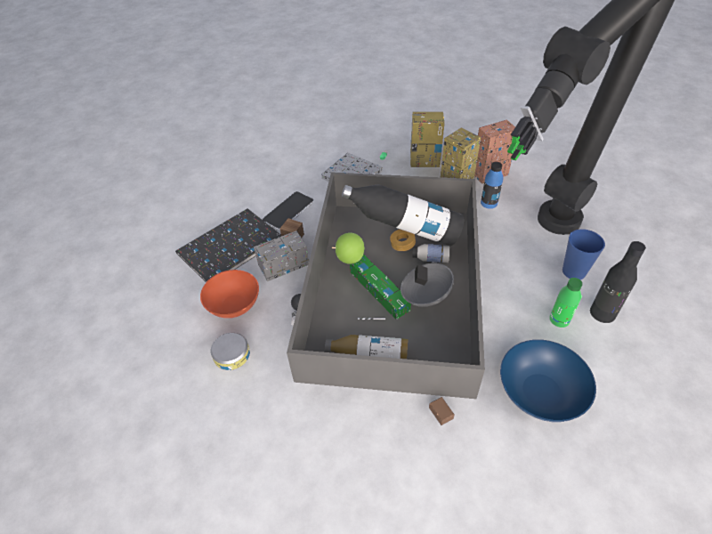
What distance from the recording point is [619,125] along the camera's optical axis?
177.6 centimetres

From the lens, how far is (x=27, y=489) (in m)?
1.02

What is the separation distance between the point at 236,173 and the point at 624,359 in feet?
4.01

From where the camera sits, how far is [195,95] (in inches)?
79.09

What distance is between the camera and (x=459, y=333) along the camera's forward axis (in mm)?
1222

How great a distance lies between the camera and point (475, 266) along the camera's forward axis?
120.7 centimetres

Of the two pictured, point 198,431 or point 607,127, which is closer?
point 198,431

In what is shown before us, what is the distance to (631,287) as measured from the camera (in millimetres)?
1139

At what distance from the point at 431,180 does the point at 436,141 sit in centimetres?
21.3

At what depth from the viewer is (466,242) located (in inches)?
55.96

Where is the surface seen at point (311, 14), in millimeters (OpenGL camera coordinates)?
(-211, 1208, -2481)

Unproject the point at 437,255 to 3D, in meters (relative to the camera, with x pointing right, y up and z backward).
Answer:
(0.211, 0.029, -1.344)

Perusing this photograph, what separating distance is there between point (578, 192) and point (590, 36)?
1.293 feet

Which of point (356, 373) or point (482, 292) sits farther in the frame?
point (482, 292)

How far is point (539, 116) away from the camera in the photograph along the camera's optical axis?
1058 mm

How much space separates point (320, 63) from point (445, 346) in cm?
144.2

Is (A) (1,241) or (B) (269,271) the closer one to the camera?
(B) (269,271)
